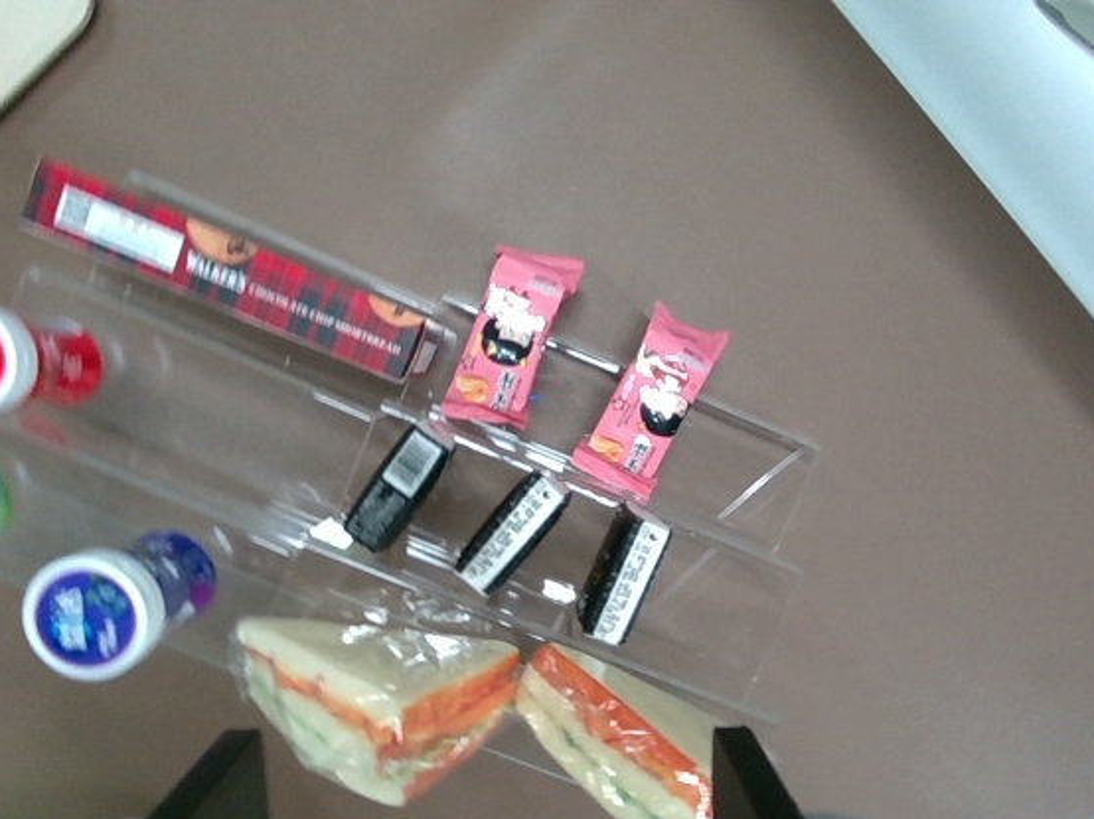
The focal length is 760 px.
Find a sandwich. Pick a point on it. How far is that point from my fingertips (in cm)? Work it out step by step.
Where the fingertips would meet: at (496, 736), depth ≈ 15.5 cm
Sandwich: at (384, 709), depth ≈ 31.7 cm
Ahead = object depth − fingertip depth = 31.7 − 15.5 = 16.2 cm
Right of the fingertips ≈ -5.7 cm
Down from the fingertips ≈ 4.5 cm
Straight-line distance = √(ahead² + right² + down²) = √(16.2² + (-5.7)² + 4.5²) = 17.8 cm
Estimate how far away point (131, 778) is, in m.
0.574
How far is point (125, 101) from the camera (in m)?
0.533
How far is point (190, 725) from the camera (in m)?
0.571
